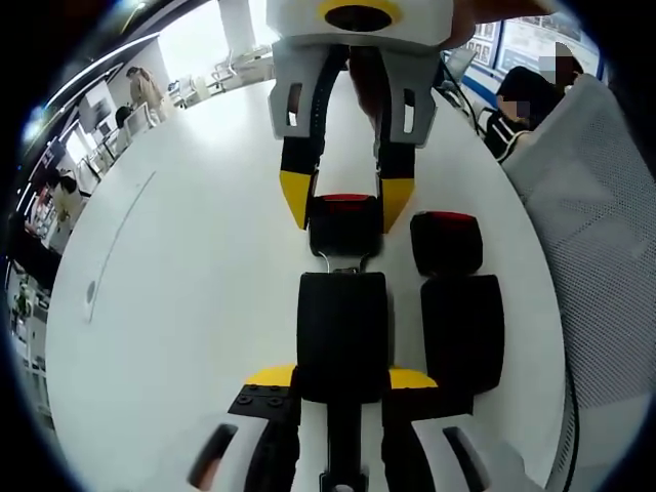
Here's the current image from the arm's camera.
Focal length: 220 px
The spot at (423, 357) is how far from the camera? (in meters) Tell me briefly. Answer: The camera is 0.120 m from the spot at (423, 357).
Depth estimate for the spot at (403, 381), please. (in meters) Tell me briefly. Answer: The spot at (403, 381) sits about 0.083 m away.
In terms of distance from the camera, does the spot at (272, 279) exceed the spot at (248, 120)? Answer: no
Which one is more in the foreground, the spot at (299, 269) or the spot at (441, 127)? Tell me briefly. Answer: Should be the spot at (299, 269).
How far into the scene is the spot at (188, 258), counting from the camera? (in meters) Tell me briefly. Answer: Roughly 0.164 m from the viewpoint.
